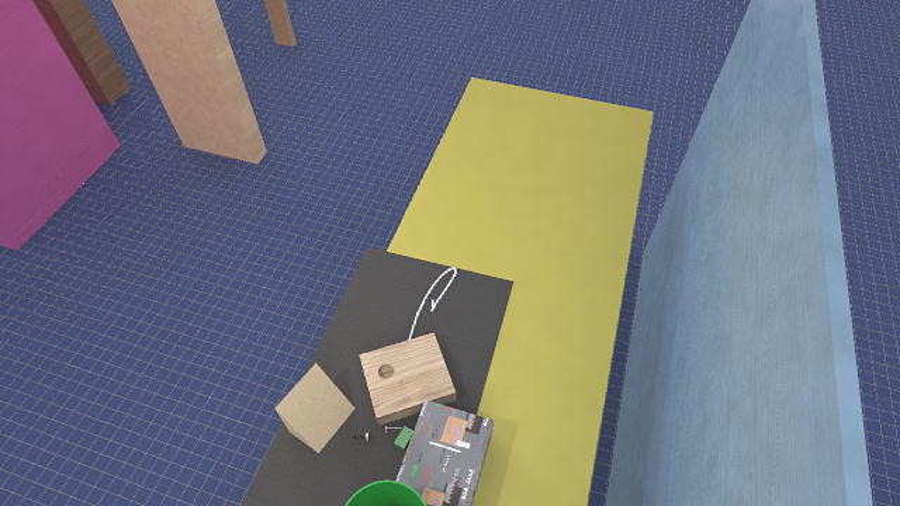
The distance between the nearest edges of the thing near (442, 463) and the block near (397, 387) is 9 mm.
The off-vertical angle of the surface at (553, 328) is 90 degrees.
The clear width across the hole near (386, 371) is 32 mm.
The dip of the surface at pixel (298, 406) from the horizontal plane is 56 degrees.
